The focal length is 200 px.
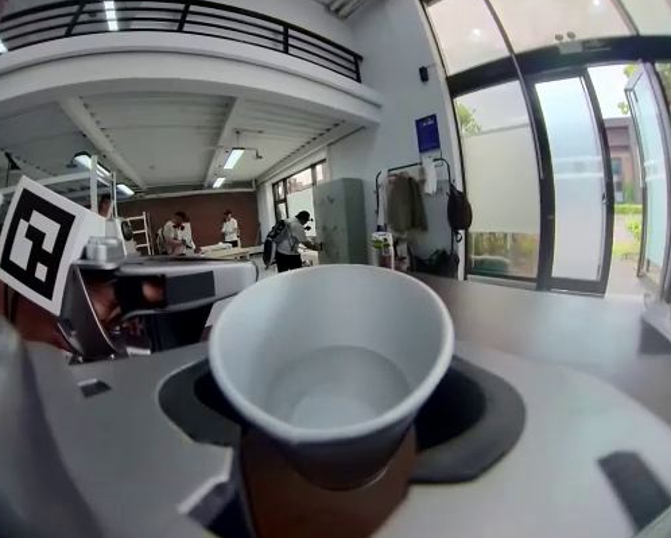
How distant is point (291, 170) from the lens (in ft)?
16.457

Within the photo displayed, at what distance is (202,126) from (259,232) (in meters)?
4.609

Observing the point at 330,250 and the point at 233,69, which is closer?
the point at 233,69

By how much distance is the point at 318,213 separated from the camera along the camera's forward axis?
11.730ft

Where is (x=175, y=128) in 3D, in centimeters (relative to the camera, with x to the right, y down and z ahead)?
(-260.6, -214.3, 224.9)

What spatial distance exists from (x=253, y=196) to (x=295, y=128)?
4055 millimetres

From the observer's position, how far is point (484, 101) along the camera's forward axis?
159.7cm

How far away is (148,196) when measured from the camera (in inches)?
181.34

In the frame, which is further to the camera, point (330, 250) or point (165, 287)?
point (330, 250)

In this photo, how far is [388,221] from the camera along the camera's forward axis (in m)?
2.403

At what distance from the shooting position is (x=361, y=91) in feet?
6.912

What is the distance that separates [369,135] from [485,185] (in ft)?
6.138

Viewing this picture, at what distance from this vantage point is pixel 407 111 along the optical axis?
2123 millimetres

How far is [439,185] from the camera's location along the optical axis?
215.0 cm

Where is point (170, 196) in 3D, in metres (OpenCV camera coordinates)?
(-5.177, -2.081, 4.992)

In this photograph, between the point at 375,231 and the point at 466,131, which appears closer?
the point at 466,131

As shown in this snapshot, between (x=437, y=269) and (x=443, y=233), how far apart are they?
0.445 m

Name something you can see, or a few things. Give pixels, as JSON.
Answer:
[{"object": "white cup", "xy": [332, 359]}]
